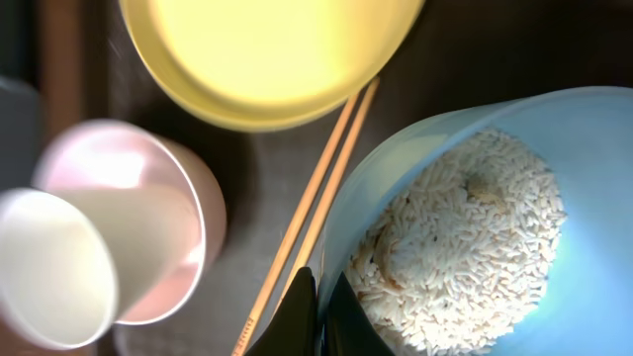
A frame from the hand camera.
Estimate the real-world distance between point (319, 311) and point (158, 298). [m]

0.16 m

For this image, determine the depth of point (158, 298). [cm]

19 cm

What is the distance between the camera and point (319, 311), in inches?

3 in

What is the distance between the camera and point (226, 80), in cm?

21 cm

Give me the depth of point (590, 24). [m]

0.16 m

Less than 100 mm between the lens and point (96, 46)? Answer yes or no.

no

